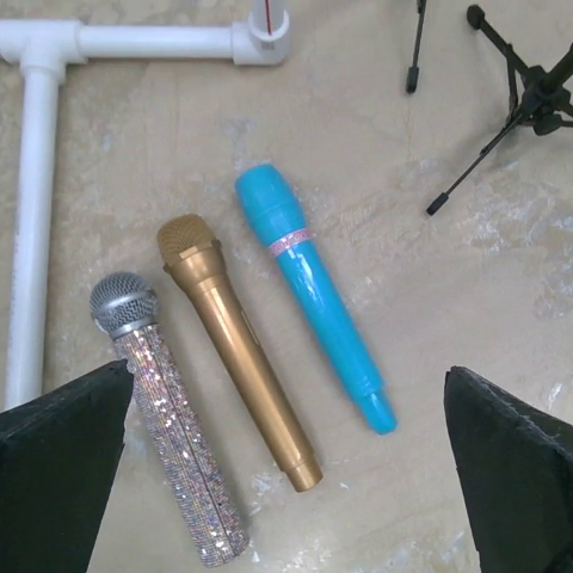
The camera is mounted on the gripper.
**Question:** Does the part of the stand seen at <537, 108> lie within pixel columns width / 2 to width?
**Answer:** Yes

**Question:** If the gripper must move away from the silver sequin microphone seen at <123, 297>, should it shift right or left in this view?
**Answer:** Right

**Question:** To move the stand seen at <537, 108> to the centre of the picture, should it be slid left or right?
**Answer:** Left

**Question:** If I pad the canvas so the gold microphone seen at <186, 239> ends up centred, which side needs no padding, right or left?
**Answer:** Right

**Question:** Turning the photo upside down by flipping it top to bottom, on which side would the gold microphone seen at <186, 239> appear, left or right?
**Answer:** Left

